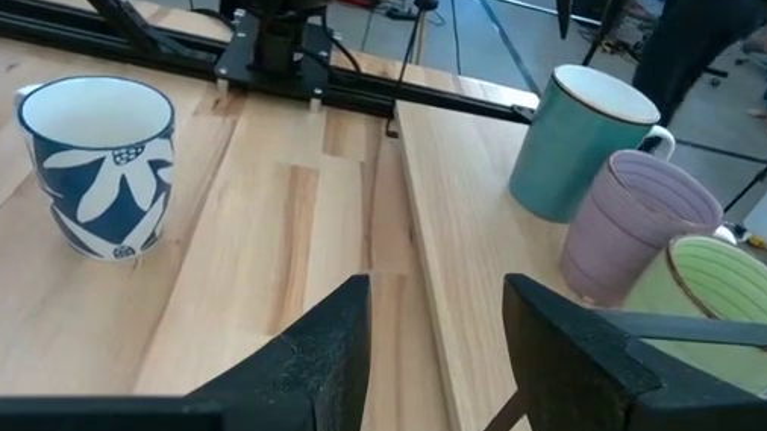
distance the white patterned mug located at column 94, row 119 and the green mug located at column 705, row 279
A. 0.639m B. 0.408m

B.

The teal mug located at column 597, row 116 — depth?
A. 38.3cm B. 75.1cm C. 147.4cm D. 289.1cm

A.

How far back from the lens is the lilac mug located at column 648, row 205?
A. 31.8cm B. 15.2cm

A.

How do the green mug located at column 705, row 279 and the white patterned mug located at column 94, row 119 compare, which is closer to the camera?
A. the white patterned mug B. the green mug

B.

